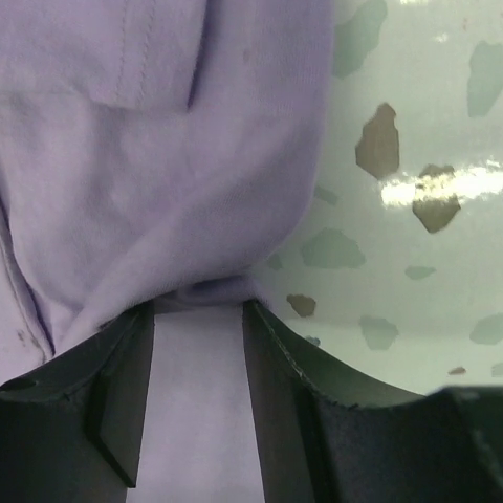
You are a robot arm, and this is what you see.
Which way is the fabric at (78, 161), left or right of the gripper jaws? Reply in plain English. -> Left, as far as I can tell.
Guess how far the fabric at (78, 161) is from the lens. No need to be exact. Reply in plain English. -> Somewhere near 14 cm.
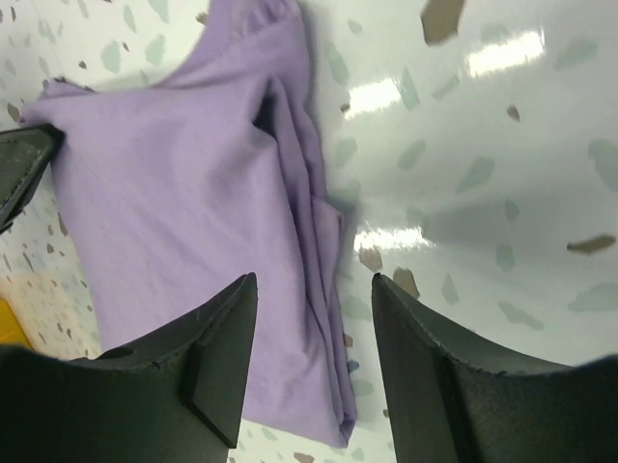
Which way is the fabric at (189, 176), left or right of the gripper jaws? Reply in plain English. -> Left, as far as I can tell.
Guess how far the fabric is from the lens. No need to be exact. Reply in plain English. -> Somewhere near 19 cm.
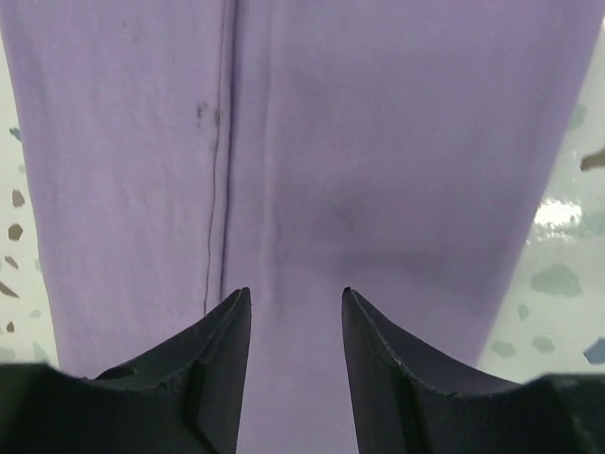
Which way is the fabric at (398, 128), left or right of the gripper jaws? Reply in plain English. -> Right, as far as I can tell.
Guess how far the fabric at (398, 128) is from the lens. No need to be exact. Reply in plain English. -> Somewhere near 16 cm.
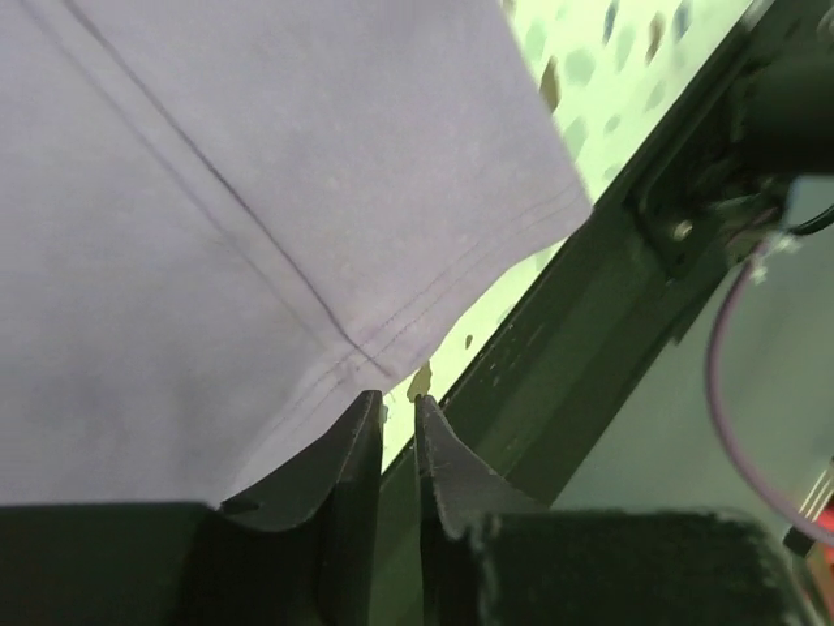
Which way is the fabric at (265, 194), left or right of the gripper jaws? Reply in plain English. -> Left, as far as I can tell.
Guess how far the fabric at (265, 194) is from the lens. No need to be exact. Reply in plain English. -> Somewhere near 17 cm.
